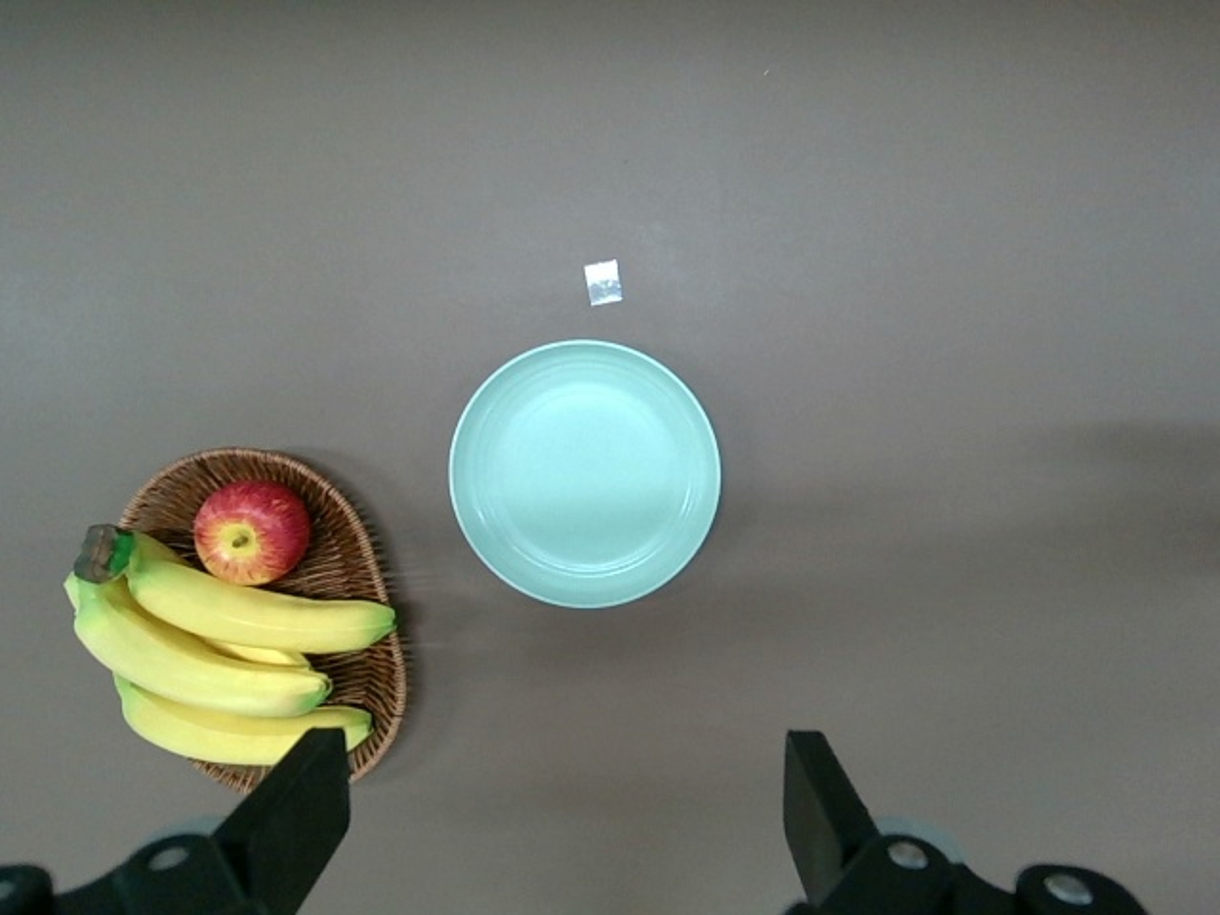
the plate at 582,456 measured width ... 7.8 inches
